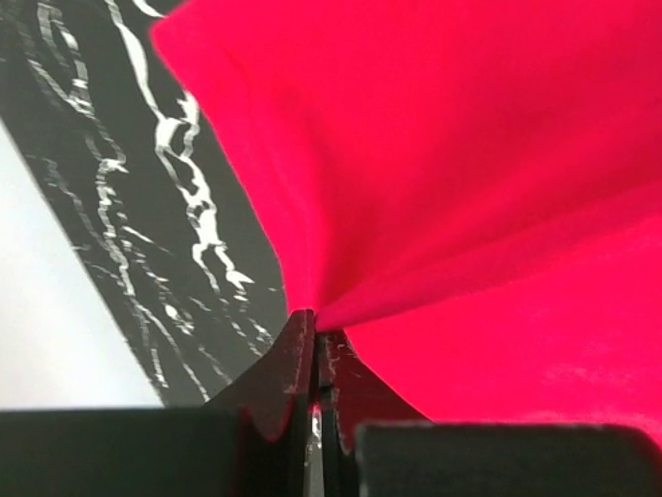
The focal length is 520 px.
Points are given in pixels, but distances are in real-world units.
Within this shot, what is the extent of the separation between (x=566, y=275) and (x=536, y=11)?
0.078 meters

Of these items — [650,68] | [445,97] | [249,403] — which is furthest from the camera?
[445,97]

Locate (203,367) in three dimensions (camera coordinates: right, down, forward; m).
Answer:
(-0.070, 0.065, 0.282)

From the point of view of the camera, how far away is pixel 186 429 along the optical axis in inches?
1.30

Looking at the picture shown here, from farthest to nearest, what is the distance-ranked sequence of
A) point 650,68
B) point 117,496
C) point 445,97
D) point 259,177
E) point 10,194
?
point 10,194 > point 259,177 > point 445,97 > point 650,68 > point 117,496

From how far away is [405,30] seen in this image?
15.3 cm

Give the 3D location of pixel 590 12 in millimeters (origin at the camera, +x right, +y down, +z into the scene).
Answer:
(66, -60, 134)

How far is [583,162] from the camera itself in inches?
5.86

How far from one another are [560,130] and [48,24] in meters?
0.220

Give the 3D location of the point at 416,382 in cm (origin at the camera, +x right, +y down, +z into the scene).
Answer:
(3.3, 5.2, 20.3)

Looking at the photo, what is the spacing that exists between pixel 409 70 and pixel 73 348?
0.277 m

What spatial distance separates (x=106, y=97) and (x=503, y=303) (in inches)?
7.48

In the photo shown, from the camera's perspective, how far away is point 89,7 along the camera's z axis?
21.7cm

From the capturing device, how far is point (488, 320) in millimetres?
182

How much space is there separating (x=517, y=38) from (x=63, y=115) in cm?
21.2

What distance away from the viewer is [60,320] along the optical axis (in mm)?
321

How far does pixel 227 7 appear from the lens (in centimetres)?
17.8

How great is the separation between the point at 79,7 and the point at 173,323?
0.510 ft

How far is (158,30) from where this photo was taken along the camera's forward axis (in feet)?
0.667

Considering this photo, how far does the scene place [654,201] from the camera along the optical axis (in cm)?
14.4

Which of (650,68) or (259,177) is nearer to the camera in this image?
(650,68)

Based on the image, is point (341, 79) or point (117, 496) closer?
point (117, 496)

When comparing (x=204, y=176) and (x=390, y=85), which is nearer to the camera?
(x=390, y=85)
